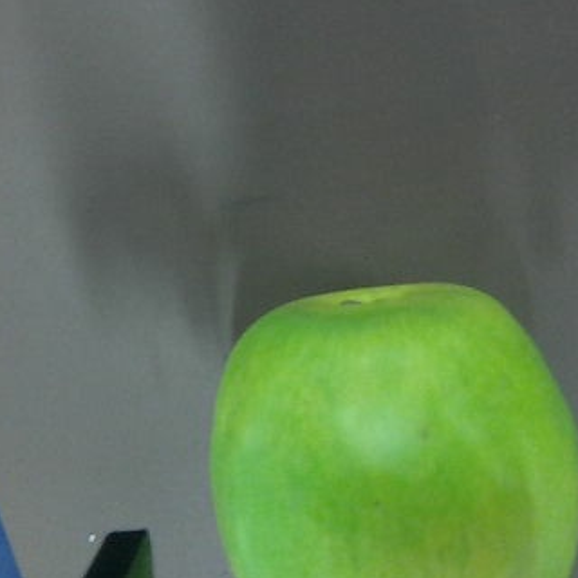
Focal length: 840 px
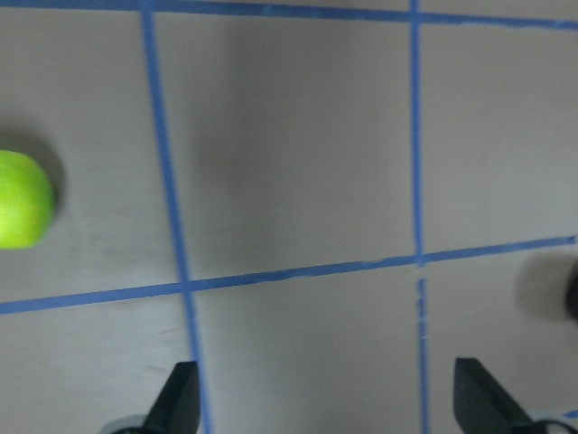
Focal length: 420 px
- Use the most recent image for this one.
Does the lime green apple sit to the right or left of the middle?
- left
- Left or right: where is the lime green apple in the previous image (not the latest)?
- right
